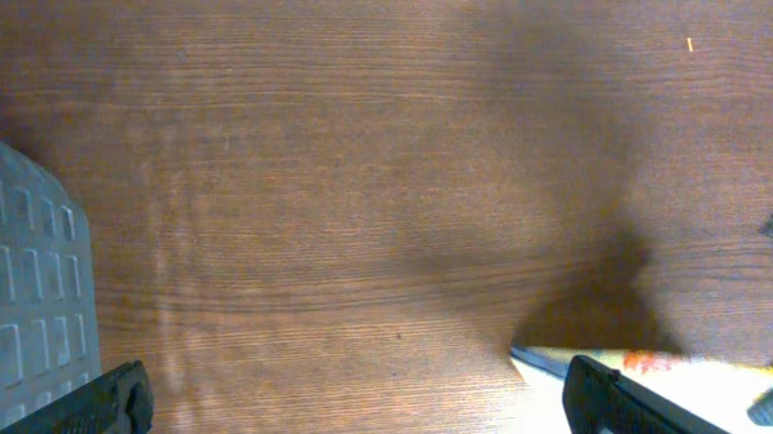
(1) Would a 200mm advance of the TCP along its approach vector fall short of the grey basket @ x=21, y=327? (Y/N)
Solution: N
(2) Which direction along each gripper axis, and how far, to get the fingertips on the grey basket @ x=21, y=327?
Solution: 174mm left, 65mm down and 99mm forward
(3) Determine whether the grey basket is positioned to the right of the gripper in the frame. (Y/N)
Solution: N
